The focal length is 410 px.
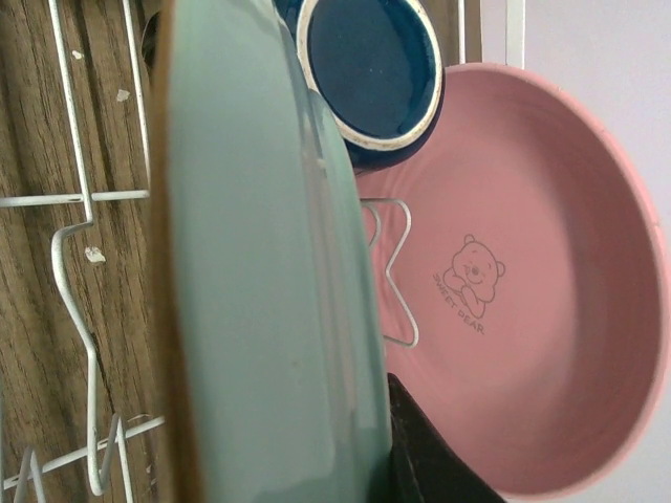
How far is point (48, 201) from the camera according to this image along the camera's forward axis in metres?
0.17

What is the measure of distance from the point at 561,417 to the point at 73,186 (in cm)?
24.1

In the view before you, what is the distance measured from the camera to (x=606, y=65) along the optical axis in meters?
0.35

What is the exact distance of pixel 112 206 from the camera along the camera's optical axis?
0.640 feet

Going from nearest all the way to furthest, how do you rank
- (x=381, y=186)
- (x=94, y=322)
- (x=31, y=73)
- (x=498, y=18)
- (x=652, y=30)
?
1. (x=31, y=73)
2. (x=94, y=322)
3. (x=381, y=186)
4. (x=652, y=30)
5. (x=498, y=18)

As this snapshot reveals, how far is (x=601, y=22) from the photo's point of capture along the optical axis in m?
0.35

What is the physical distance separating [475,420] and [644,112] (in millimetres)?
304

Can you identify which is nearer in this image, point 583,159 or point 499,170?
point 583,159

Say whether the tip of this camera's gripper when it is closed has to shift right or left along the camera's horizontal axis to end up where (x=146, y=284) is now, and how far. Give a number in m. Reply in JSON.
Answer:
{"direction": "left", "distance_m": 0.097}

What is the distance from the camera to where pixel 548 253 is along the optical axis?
0.18m

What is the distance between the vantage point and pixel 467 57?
1.342 feet

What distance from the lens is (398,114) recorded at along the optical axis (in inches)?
6.67

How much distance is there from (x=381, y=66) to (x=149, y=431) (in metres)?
0.21

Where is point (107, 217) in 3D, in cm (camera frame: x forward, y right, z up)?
(19.4, -10.8, 1.6)

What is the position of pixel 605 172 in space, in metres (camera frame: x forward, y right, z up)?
(0.141, 0.095, 0.028)

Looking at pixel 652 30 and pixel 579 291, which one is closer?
pixel 579 291

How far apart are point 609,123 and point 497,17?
0.506 feet

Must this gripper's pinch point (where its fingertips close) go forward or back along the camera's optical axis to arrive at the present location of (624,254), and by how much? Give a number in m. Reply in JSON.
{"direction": "forward", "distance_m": 0.049}

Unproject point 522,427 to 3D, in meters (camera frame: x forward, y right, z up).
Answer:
(0.197, 0.092, -0.085)

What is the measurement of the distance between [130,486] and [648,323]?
0.24m

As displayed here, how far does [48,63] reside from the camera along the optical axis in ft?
0.57

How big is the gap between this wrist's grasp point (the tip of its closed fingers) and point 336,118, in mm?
101

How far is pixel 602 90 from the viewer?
359mm

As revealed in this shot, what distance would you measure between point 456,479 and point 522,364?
0.17 meters

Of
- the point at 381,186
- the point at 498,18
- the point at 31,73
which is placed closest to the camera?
the point at 31,73

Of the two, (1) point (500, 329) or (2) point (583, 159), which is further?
(1) point (500, 329)

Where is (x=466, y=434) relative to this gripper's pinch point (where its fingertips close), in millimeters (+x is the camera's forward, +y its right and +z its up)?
(126, 71, -65)
